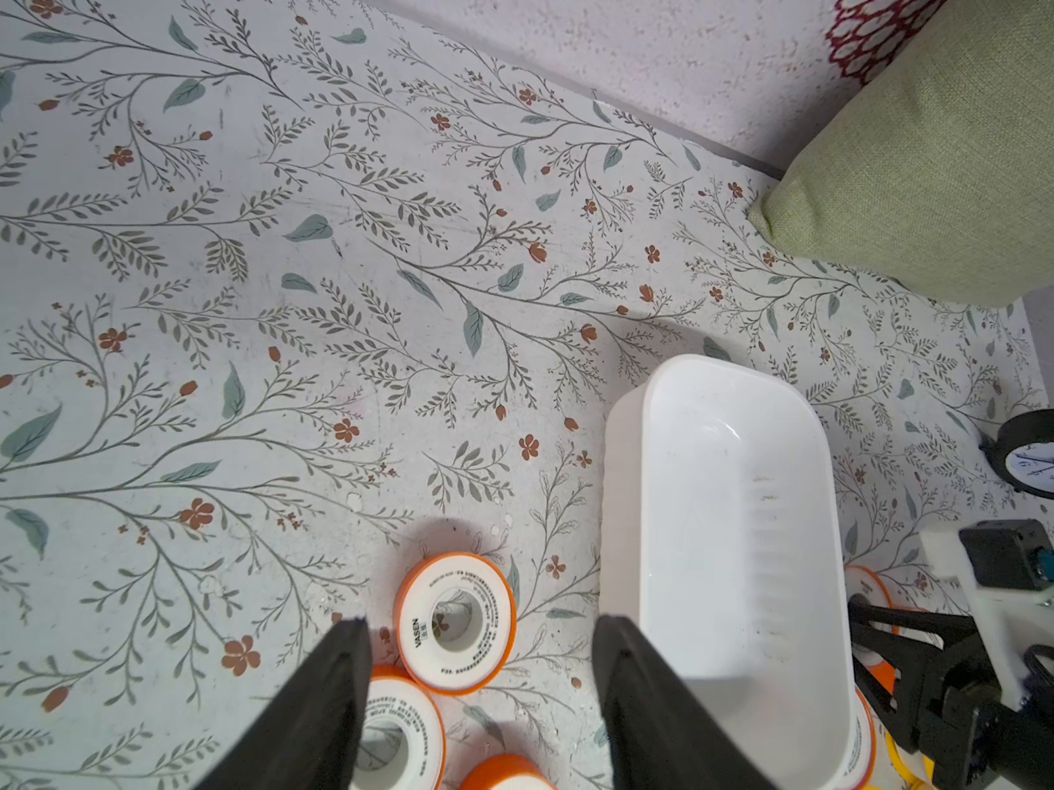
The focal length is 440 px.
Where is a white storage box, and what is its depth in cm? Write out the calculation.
Position in the image: (719, 571)
Edges: (601, 586), (841, 564)
Size in the image = √((841 - 601)² + (586 - 564)²) = 241 px
True size ≈ 16.7 cm
Distance = focal length × true size / size in the image = 440 × 16.7 / 241 = 30.5 cm
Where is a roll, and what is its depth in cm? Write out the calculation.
Position in the image: (456, 602)
Edges: (396, 629), (515, 618)
Size in the image = √((515 - 396)² + (629 - 618)²) = 120 px
True size ≈ 7.0 cm
Distance = focal length × true size / size in the image = 440 × 7.0 / 120 = 25.7 cm
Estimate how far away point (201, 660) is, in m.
0.23
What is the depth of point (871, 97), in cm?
36.4
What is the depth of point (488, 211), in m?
0.35
